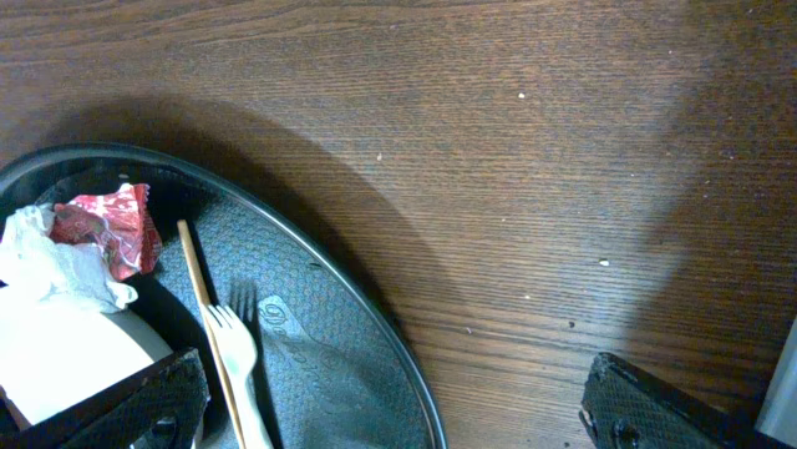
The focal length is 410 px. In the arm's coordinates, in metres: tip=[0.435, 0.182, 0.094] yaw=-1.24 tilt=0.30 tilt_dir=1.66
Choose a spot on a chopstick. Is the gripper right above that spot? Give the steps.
Chopstick: at (201, 291)
Spot straight below the gripper: (460, 224)
Error right in the image ~ -0.152 m
Error up in the image ~ -0.058 m
Image right, in the arm's axes = (cos(yaw), sin(yaw)) = (cos(-1.24), sin(-1.24)) = (0.325, -0.946)
Image up, in the arm's axes = (-sin(yaw), cos(yaw)) = (0.946, 0.325)
Move = error right * image right + error up * image up = -0.152 * (0.325, -0.946) + (-0.058) * (0.946, 0.325) = (-0.104, 0.125) m
New position = tip + move = (0.435, 0.182) + (-0.104, 0.125) = (0.331, 0.307) m
Length of the move = sqrt((-0.104)**2 + 0.125**2) = 0.163 m
Lined up (within 0.02 m)? 0.163 >= 0.02, so no
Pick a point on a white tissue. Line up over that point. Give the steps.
White tissue: at (54, 273)
Spot straight below the gripper: (460, 224)
Error right in the image ~ -0.236 m
Error up in the image ~ -0.046 m
Image right, in the arm's axes = (cos(yaw), sin(yaw)) = (cos(-1.24), sin(-1.24)) = (0.325, -0.946)
Image up, in the arm's axes = (-sin(yaw), cos(yaw)) = (0.946, 0.325)
Move = error right * image right + error up * image up = -0.236 * (0.325, -0.946) + (-0.046) * (0.946, 0.325) = (-0.120, 0.208) m
New position = tip + move = (0.435, 0.182) + (-0.120, 0.208) = (0.315, 0.390) m
Length of the move = sqrt((-0.120)**2 + 0.208**2) = 0.240 m
Already lined up (within 0.02 m)? 0.240 >= 0.02, so no
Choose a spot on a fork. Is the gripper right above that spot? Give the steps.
Fork: at (233, 337)
Spot straight below the gripper: (460, 224)
Error right in the image ~ -0.135 m
Error up in the image ~ -0.088 m
Image right, in the arm's axes = (cos(yaw), sin(yaw)) = (cos(-1.24), sin(-1.24)) = (0.325, -0.946)
Image up, in the arm's axes = (-sin(yaw), cos(yaw)) = (0.946, 0.325)
Move = error right * image right + error up * image up = -0.135 * (0.325, -0.946) + (-0.088) * (0.946, 0.325) = (-0.127, 0.099) m
New position = tip + move = (0.435, 0.182) + (-0.127, 0.099) = (0.308, 0.281) m
Length of the move = sqrt((-0.127)**2 + 0.099**2) = 0.161 m
Lined up (within 0.02 m)? 0.161 >= 0.02, so no
